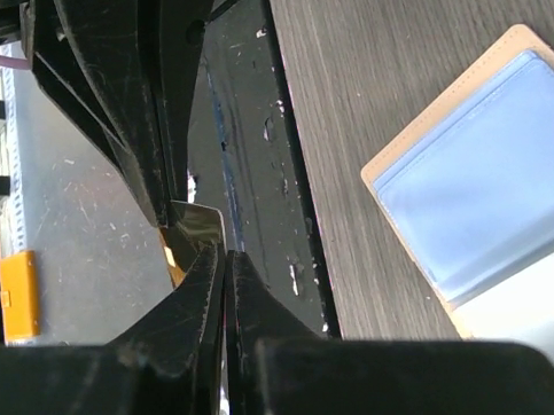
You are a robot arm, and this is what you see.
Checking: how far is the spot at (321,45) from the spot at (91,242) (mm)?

322 millimeters

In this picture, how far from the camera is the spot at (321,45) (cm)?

29.8 centimeters

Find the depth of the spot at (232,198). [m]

0.350 meters

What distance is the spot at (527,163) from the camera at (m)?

0.214 meters

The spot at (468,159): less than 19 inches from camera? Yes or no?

yes

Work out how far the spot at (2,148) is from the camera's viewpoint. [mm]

690 millimeters

